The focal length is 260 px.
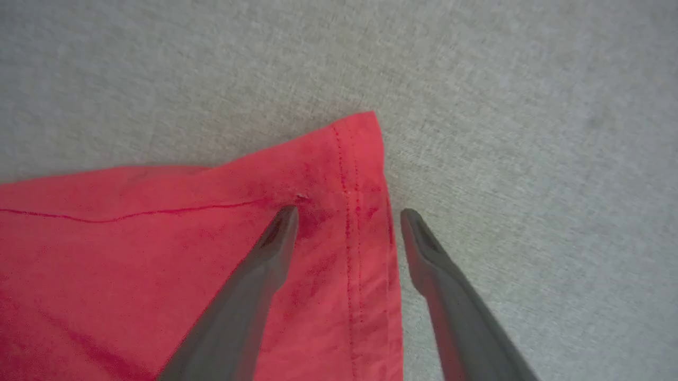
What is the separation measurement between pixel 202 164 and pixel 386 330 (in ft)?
0.353

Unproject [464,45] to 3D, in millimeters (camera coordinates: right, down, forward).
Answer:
(52, -61, 108)

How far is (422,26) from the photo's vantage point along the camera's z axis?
0.106 metres

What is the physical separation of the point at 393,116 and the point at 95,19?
0.122 m

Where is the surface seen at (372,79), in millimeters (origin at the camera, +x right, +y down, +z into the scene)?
(13, -45, 107)

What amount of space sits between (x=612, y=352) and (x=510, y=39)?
0.194 metres

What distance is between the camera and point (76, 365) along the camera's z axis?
11.3cm

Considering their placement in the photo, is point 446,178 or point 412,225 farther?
point 446,178

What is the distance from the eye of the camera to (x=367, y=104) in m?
0.108

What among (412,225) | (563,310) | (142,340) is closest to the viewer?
(412,225)

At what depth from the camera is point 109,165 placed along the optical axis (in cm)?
10.4

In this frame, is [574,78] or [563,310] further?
[563,310]

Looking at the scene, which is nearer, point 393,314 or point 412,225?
point 412,225

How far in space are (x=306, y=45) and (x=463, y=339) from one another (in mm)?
110

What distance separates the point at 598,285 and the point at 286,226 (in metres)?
0.171

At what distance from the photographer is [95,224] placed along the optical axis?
0.104 m

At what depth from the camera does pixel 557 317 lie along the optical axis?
13.8 cm

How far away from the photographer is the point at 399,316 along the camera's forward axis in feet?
0.386

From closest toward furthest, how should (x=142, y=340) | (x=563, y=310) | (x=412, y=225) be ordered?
(x=412, y=225) → (x=142, y=340) → (x=563, y=310)

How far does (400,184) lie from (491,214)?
47 millimetres

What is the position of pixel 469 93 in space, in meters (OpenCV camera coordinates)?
(0.056, -0.041, 0.112)

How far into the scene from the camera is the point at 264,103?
4.10 inches

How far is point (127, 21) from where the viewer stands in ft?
0.311
